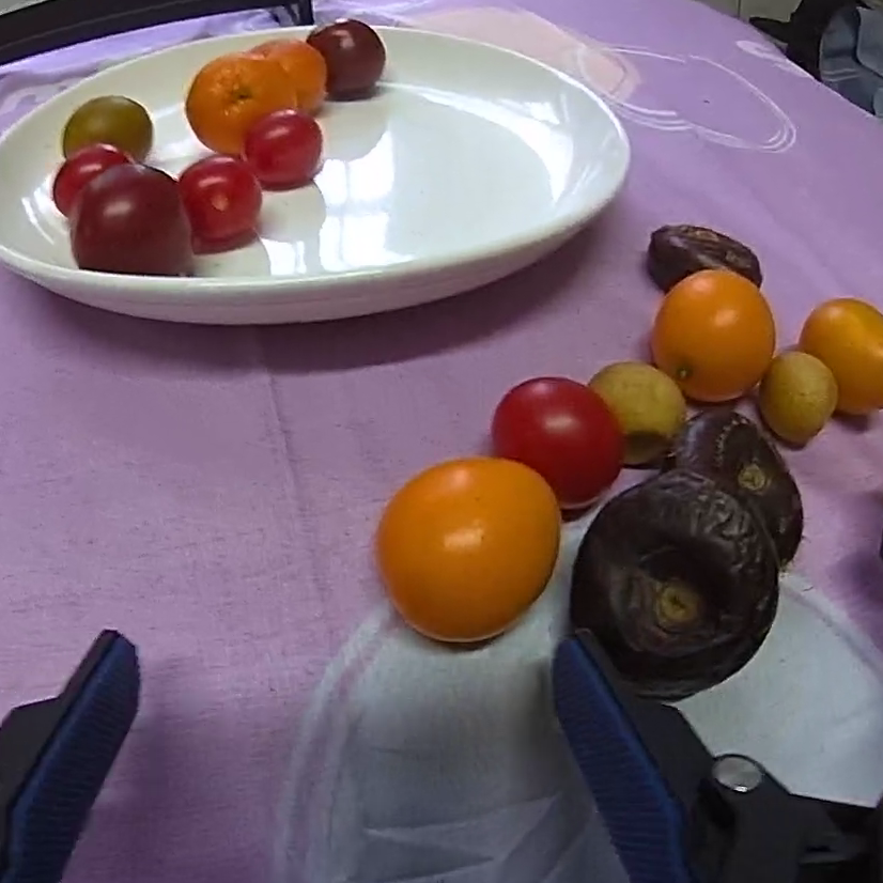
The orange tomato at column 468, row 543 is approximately 3.6 centimeters in width.
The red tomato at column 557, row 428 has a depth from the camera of 13.8 centimeters.
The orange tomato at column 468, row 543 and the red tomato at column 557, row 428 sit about 3.8 centimeters from each other.
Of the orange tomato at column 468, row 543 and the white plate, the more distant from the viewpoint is the white plate.
